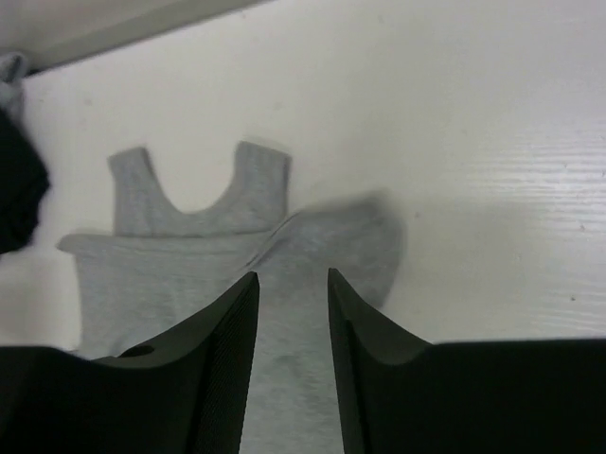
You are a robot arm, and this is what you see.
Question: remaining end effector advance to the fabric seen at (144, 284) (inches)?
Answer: around 4.5in

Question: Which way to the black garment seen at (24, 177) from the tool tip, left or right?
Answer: left

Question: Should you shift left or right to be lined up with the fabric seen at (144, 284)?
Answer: left

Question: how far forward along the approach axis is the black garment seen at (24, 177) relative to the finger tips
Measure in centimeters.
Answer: around 24.3cm

